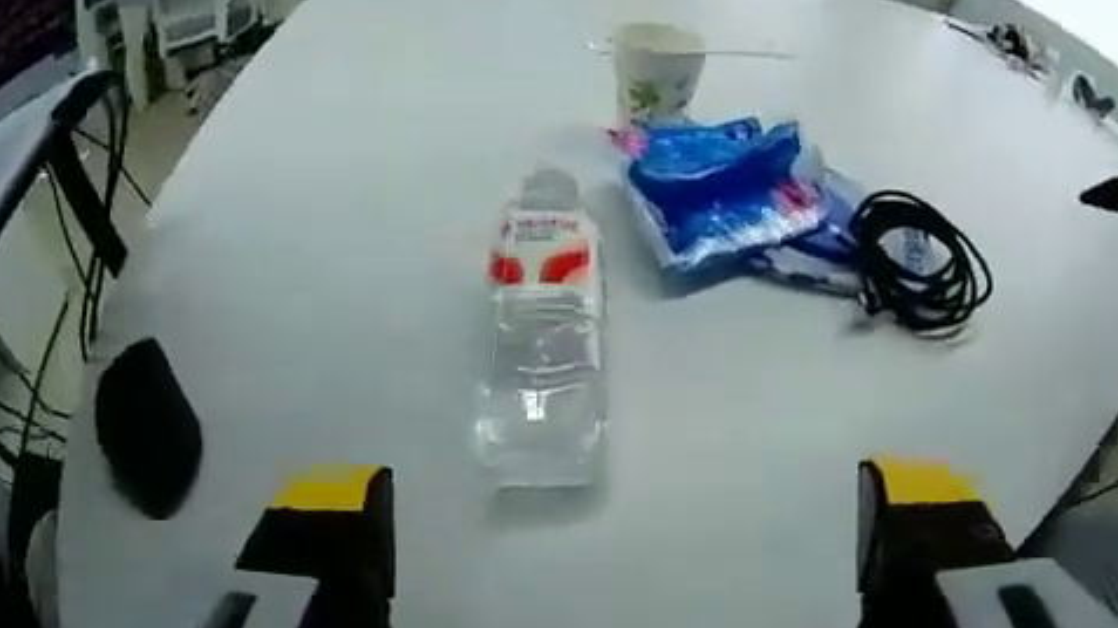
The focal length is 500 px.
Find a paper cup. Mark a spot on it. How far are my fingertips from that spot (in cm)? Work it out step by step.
Where the fingertips would meet: pixel (617, 444), depth ≈ 12.4 cm
Paper cup: pixel (662, 57), depth ≈ 33.2 cm
Ahead = object depth − fingertip depth = 33.2 − 12.4 = 20.8 cm
Right of the fingertips ≈ 2.8 cm
Down from the fingertips ≈ -19.0 cm
Total distance = √(ahead² + right² + down²) = √(20.8² + 2.8² + (-19.0)²) = 28.3 cm
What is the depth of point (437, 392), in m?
0.213
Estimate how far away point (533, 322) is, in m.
0.189
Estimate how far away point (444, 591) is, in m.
0.148
